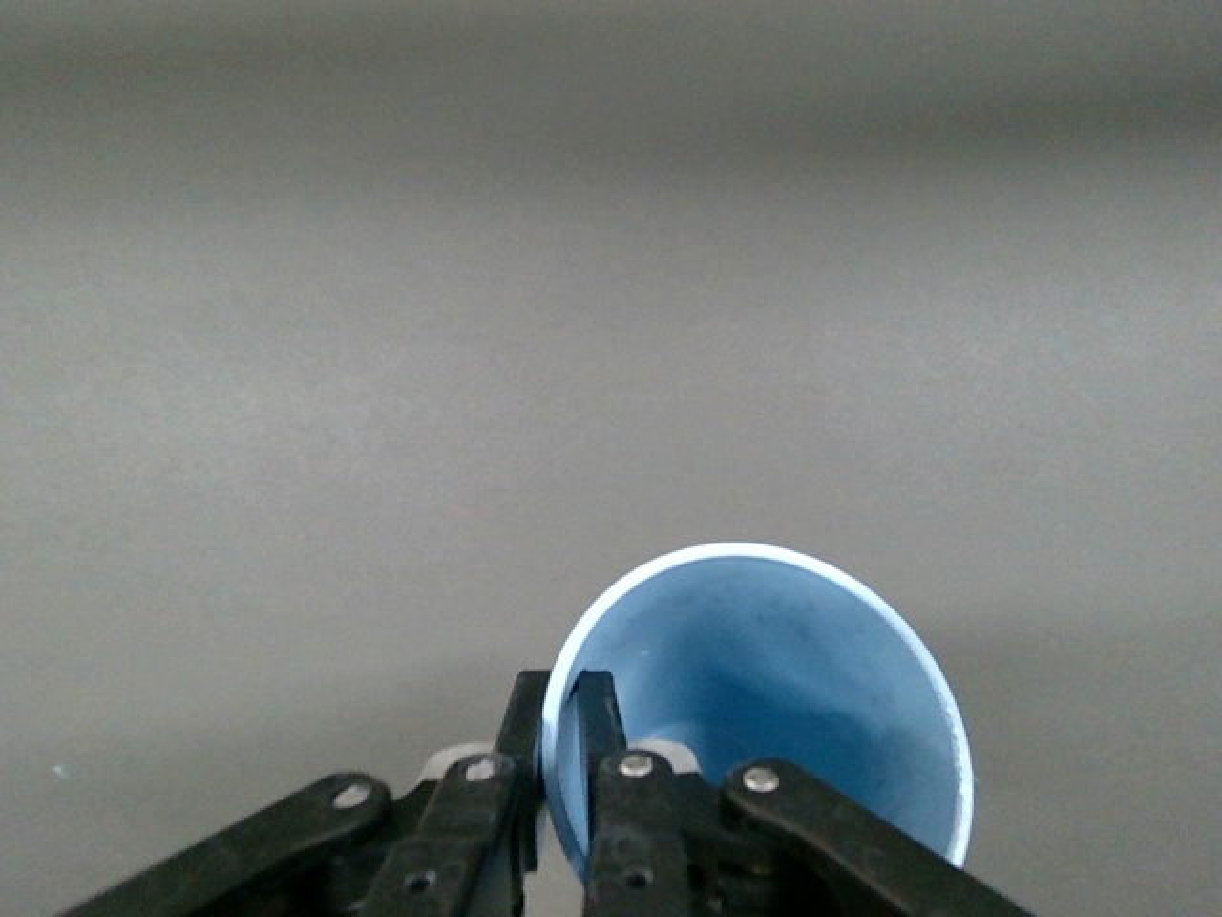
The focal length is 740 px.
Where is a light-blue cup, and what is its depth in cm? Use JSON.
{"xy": [745, 650], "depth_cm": 18.2}
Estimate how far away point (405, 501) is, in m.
0.365
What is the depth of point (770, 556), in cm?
15.8
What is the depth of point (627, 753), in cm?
12.3
